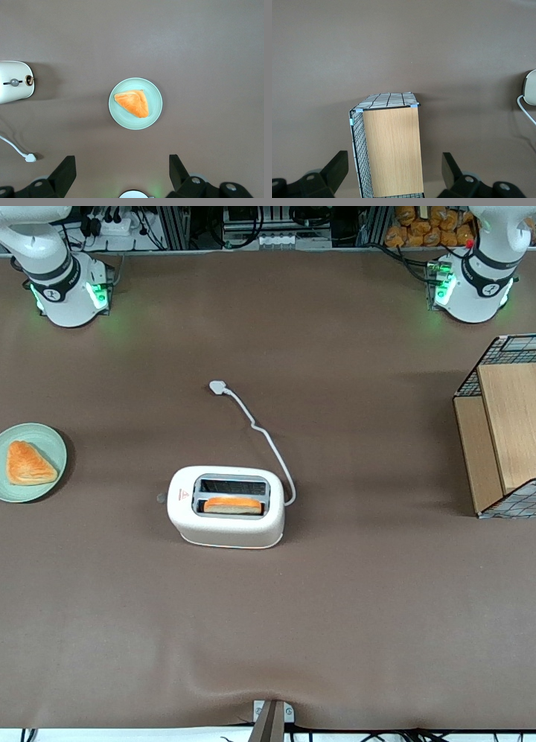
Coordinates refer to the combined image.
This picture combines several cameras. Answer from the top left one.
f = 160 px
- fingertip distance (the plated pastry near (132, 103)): 41.9 cm
